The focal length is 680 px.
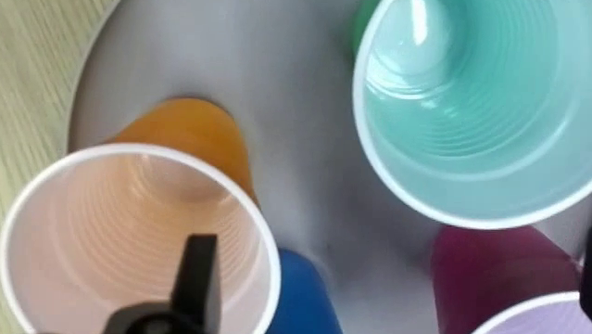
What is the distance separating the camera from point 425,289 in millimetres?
367

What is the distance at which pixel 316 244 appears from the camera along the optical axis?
0.36 m

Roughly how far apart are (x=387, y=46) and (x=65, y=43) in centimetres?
15.0

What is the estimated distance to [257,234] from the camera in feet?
0.77

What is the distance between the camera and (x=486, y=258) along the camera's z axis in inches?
12.38

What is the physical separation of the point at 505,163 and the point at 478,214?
0.131ft

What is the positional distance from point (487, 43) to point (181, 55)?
0.14 meters

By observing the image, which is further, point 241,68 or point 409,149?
point 241,68

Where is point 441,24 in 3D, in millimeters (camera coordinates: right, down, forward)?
(67, -65, 318)

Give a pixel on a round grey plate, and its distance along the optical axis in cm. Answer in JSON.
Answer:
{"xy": [269, 21], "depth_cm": 31.5}

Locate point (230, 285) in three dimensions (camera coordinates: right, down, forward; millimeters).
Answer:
(-25, 46, 260)

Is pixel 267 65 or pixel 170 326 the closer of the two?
pixel 170 326

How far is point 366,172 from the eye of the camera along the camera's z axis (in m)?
0.34

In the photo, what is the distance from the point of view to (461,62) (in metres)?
0.32

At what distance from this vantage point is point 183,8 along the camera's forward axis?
1.018 ft

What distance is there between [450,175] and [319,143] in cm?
10.0

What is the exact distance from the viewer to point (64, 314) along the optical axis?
23.9cm

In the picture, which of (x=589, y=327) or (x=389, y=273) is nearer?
(x=589, y=327)
